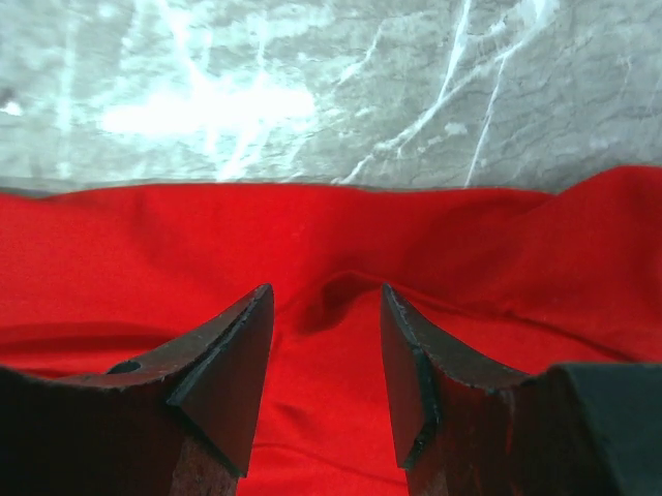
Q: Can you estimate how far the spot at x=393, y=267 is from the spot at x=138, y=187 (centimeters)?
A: 12.5
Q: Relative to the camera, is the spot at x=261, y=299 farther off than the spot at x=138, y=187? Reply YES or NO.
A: NO
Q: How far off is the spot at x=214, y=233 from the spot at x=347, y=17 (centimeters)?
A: 10.9
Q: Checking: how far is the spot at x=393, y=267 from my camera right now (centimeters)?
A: 18.4
